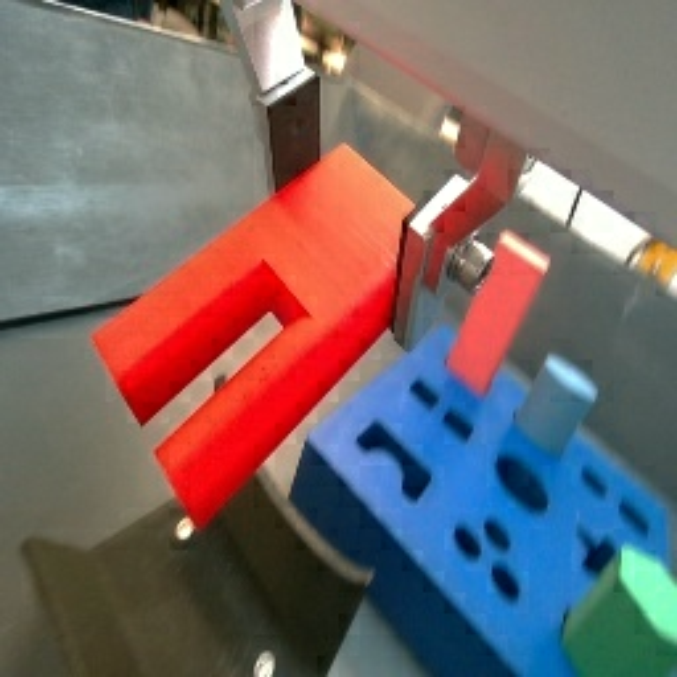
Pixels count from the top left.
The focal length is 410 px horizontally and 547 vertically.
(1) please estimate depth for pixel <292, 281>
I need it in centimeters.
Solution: Approximately 12.4cm.
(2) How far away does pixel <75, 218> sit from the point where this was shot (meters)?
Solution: Approximately 0.348m.
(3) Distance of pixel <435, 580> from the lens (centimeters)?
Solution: Approximately 23.0cm.
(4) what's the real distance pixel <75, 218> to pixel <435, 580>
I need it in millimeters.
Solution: Approximately 349mm.
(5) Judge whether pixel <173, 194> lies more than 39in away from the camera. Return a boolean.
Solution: False
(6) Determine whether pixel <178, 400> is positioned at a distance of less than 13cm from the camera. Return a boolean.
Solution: False
